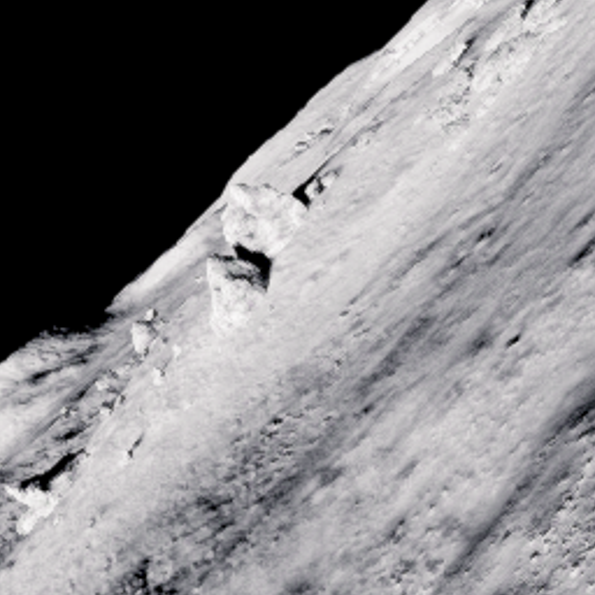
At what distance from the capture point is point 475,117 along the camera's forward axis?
2313 cm

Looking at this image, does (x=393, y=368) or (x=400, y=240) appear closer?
(x=393, y=368)

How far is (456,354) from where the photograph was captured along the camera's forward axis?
1134 centimetres

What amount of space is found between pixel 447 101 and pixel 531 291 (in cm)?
1663

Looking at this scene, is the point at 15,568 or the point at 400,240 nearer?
the point at 400,240

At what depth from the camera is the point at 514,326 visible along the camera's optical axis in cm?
969

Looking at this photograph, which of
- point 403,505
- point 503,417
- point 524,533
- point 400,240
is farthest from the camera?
point 400,240

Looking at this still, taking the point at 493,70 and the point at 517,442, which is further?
the point at 493,70

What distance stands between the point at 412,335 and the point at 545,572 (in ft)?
30.7

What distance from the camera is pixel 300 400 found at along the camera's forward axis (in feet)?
64.5

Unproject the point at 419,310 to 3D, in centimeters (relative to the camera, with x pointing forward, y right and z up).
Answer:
(1575, 266, -24)

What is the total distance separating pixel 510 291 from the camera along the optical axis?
1096 cm

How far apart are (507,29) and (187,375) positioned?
58.7 ft

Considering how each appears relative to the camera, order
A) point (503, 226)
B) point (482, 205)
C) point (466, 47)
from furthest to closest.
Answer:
1. point (466, 47)
2. point (482, 205)
3. point (503, 226)

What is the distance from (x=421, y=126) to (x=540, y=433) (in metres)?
21.1

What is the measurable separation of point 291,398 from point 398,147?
1158 cm

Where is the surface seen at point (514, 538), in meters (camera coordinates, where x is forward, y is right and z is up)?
(6.41, 1.91, -2.07)

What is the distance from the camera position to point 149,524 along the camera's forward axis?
23305mm

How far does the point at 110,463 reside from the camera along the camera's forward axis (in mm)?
31229

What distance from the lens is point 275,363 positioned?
24.8 metres

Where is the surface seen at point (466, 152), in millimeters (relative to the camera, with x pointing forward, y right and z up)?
(21812, 5140, 4417)

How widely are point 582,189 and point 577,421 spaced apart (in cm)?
562

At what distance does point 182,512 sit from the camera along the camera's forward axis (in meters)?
21.3
